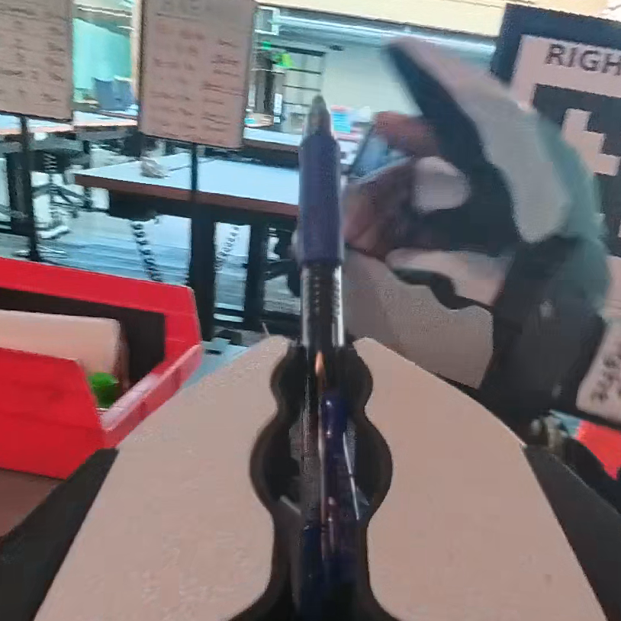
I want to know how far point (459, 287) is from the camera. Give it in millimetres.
Close to 234 mm.
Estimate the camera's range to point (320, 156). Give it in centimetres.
Maybe 15.4 cm.
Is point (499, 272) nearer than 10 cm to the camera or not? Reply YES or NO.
NO
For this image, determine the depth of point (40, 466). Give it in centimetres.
Depth: 43.8 cm.
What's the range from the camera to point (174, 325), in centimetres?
Close to 60.5 cm.
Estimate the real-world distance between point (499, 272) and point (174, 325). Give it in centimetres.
I'd say 42.7 cm.
